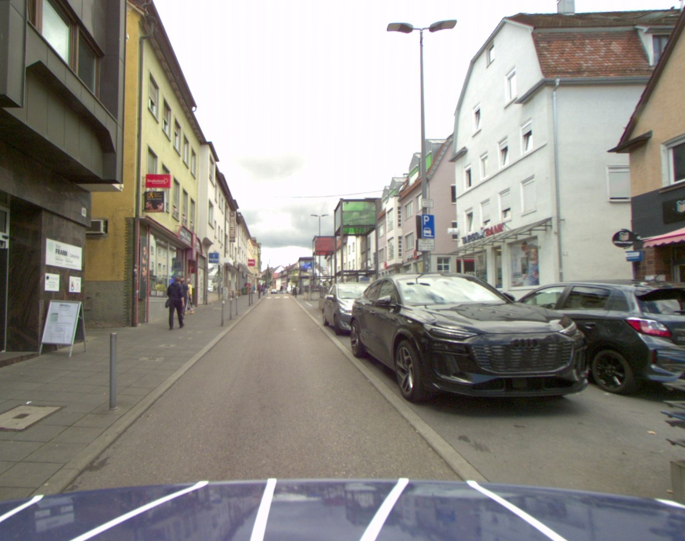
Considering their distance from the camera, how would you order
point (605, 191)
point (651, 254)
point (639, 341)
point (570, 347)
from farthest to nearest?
point (605, 191) > point (651, 254) > point (639, 341) > point (570, 347)

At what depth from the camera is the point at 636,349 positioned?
5383 mm

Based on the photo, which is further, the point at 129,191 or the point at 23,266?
the point at 129,191

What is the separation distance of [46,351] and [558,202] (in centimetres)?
2031

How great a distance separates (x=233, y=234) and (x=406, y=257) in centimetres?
1707

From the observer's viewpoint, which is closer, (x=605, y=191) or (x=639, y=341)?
(x=639, y=341)

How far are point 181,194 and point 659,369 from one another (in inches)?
689

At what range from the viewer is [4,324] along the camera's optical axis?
21.1ft

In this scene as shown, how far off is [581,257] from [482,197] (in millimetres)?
7686

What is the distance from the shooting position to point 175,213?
1680 cm

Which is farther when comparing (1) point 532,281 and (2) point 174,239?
(1) point 532,281

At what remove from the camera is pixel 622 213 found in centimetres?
1992

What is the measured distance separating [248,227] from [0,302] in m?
46.7

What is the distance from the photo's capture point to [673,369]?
5.15 metres

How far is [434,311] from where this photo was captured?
609cm

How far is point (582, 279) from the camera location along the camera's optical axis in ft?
63.6

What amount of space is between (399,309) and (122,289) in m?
9.51

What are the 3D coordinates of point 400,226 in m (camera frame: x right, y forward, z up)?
(5.43, 41.08, 4.35)

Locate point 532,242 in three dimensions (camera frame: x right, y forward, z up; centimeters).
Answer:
(900, 2127, 135)

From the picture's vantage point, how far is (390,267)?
4567 cm

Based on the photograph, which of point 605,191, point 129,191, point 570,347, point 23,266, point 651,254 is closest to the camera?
point 570,347

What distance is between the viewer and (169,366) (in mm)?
7277

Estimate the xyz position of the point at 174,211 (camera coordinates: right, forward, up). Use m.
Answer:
(-7.54, 16.35, 2.63)
